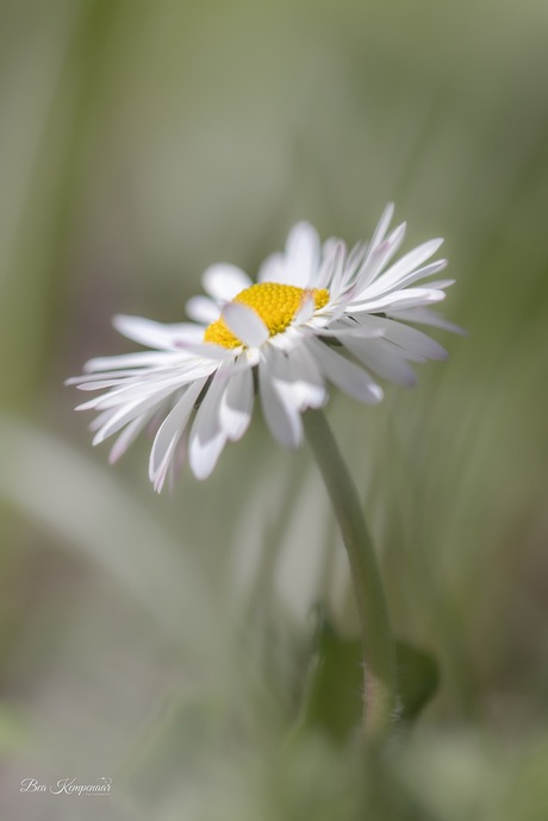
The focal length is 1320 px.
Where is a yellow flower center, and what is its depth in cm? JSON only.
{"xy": [267, 308], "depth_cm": 8.1}
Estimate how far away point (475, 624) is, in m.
0.11
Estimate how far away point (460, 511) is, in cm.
10.6
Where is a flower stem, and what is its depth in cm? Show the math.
Location: (360, 580)
Edge pixels: (319, 411), (386, 729)
Span in the image = √((386 − 319)² + (729 − 411)²) = 325 px
Real span ≈ 1.8 cm
Depth = focal length × real span ÷ span in the image = 1320 × 1.8 ÷ 325 = 7.3 cm
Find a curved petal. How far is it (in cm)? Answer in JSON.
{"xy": [207, 430], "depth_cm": 7.4}
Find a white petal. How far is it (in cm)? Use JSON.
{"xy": [149, 387], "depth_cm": 7.8}
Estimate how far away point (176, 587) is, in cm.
9.9
